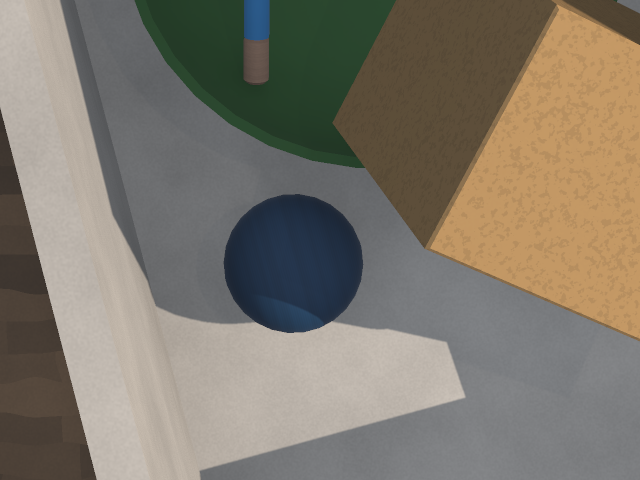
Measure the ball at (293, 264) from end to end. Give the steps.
Actual size ≈ 3.9 cm
Opposite edges: (293, 194), (293, 332)
Size in pixels = 332 − 194 = 138 px
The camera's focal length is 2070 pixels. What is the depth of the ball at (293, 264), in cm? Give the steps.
Depth = focal length × actual size ÷ size in pixels = 2070 × 3.9 ÷ 138 = 58.5 cm
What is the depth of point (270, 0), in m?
0.618
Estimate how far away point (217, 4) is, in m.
0.611
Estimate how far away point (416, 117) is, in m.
0.512
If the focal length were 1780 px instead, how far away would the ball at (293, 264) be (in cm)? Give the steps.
Depth = focal length × actual size ÷ size in pixels = 1780 × 3.9 ÷ 138 = 50.3 cm
